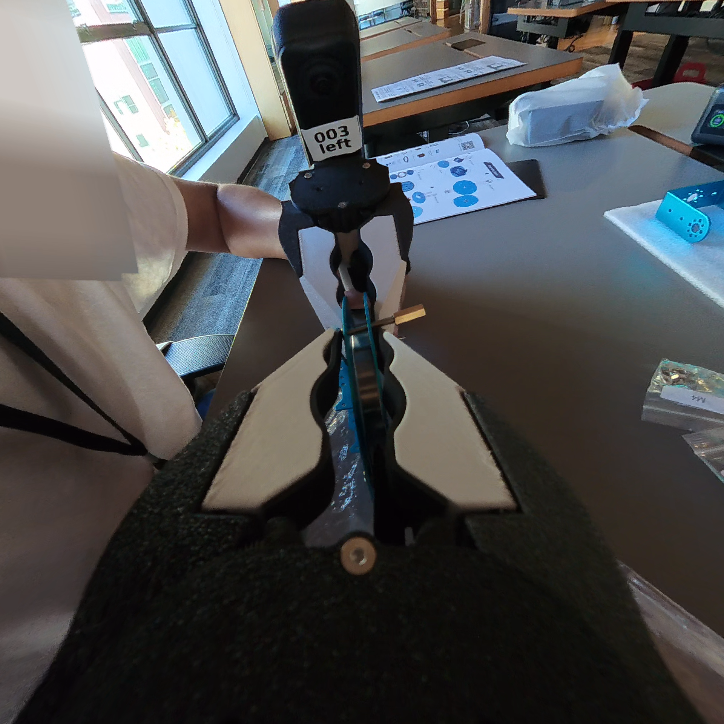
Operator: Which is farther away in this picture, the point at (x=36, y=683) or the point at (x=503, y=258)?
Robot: The point at (x=503, y=258).
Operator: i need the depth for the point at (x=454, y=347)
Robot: 27.1 cm.
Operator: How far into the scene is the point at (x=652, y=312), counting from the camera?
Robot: 25.1 cm.
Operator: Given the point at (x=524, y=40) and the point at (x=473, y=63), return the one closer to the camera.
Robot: The point at (x=473, y=63).
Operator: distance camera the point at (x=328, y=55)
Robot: 15.7 cm.
